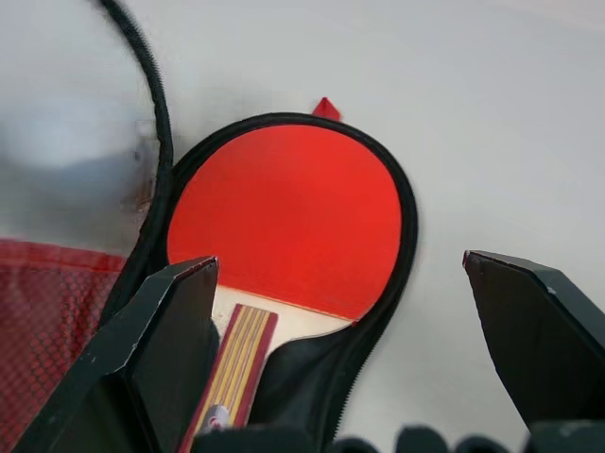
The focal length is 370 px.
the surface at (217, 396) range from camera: 194 millimetres
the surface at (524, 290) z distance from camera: 76 millimetres
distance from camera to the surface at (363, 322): 228 millimetres
